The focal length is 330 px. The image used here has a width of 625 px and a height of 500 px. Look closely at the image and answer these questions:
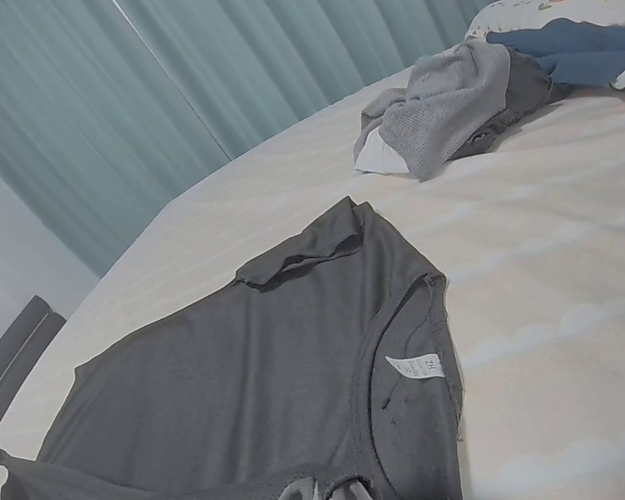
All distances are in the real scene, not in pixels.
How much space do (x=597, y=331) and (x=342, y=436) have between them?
0.518ft

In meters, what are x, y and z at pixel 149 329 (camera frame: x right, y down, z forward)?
(-0.250, 0.114, 0.458)

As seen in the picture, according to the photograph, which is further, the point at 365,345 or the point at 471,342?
the point at 365,345

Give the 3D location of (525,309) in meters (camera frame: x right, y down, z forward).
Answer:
(0.133, 0.033, 0.180)

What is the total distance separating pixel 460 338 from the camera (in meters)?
0.191

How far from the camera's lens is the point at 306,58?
1480mm

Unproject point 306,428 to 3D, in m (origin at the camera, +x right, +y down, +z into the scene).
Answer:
(-0.004, 0.112, 0.187)

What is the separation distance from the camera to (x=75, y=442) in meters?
0.321

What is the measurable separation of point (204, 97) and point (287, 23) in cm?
55.0

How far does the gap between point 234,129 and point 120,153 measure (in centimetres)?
75.2

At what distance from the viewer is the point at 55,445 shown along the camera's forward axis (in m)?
0.342

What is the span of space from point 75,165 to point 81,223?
0.464 meters

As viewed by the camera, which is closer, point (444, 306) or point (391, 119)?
point (444, 306)

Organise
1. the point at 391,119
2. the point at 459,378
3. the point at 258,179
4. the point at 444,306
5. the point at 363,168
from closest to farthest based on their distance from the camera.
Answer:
1. the point at 459,378
2. the point at 444,306
3. the point at 391,119
4. the point at 363,168
5. the point at 258,179

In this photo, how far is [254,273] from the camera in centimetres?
35.3

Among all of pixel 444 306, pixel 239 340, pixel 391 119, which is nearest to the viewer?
pixel 444 306

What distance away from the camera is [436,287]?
233mm

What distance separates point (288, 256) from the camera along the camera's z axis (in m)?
0.336

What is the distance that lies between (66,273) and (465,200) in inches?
108.96

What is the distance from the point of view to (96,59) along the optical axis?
4.931 ft

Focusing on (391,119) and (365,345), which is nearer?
(365,345)

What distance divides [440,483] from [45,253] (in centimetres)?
281.6

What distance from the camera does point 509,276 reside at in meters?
0.207
